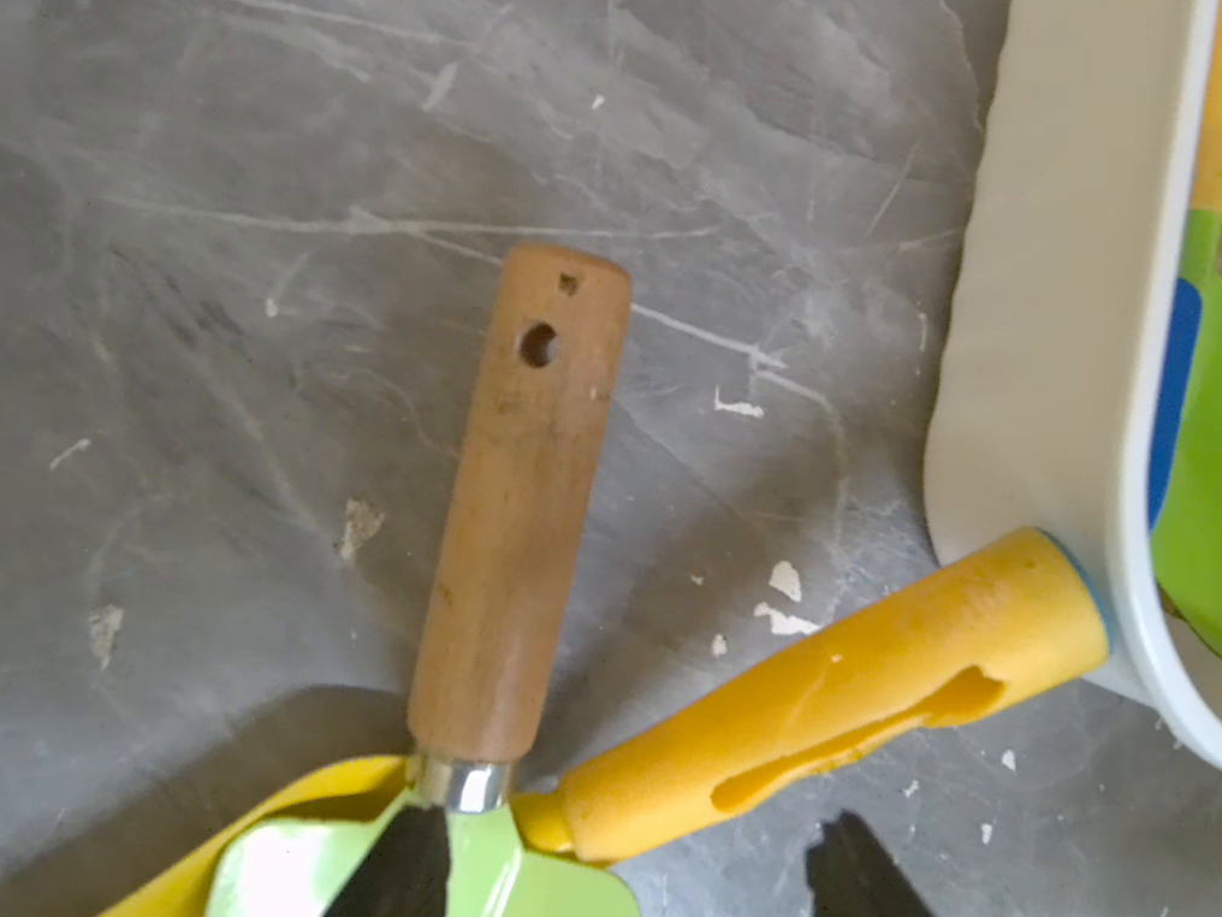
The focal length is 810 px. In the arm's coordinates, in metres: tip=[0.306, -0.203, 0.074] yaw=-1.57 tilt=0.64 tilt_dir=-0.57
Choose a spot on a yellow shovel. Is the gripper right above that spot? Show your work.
Yellow shovel: pixel (830, 686)
Going straight down, the gripper lands at: (513, 735)
Offset right in the picture ≈ 0.053 m
Offset up in the picture ≈ 0.006 m
Picture right, in the arm's axes = (cos(yaw), sin(yaw)) = (cos(-1.57), sin(-1.57)) = (0.001, -1.000)
Picture up, in the arm's axes = (-sin(yaw), cos(yaw)) = (1.000, 0.001)
Move = offset right · picture right + offset up · picture up = 0.053 · (0.001, -1.000) + 0.006 · (1.000, 0.001) = (0.006, -0.053) m
Target = tip + move = (0.306, -0.203) + (0.006, -0.053) = (0.312, -0.256) m
Length of the move = √(0.006² + (-0.053)²) = 0.053 m
Lined up (within 0.02 m)? 0.053 ≥ 0.02, so no
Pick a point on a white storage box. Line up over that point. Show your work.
White storage box: pixel (1065, 226)
Going straight down, the gripper lands at: (513, 735)
Offset right in the picture ≈ 0.114 m
Offset up in the picture ≈ 0.088 m
Picture right, in the arm's axes = (cos(yaw), sin(yaw)) = (cos(-1.57), sin(-1.57)) = (0.001, -1.000)
Picture up, in the arm's axes = (-sin(yaw), cos(yaw)) = (1.000, 0.001)
Move = offset right · picture right + offset up · picture up = 0.114 · (0.001, -1.000) + 0.088 · (1.000, 0.001) = (0.088, -0.114) m
Target = tip + move = (0.306, -0.203) + (0.088, -0.114) = (0.394, -0.317) m
Length of the move = √(0.088² + (-0.114)²) = 0.144 m
Lined up before the move (within 0.02 m)? 0.144 ≥ 0.02, so no
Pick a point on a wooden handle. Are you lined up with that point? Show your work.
Wooden handle: pixel (521, 501)
Going straight down, the gripper lands at: (513, 735)
Offset right in the picture ≈ -0.001 m
Offset up in the picture ≈ 0.037 m
Picture right, in the arm's axes = (cos(yaw), sin(yaw)) = (cos(-1.57), sin(-1.57)) = (0.001, -1.000)
Picture up, in the arm's axes = (-sin(yaw), cos(yaw)) = (1.000, 0.001)
Move = offset right · picture right + offset up · picture up = -0.001 · (0.001, -1.000) + 0.037 · (1.000, 0.001) = (0.037, 0.001) m
Target = tip + move = (0.306, -0.203) + (0.037, 0.001) = (0.343, -0.202) m
Length of the move = √(0.037² + 0.001²) = 0.037 m
Lined up (within 0.02 m)? 0.037 ≥ 0.02, so no
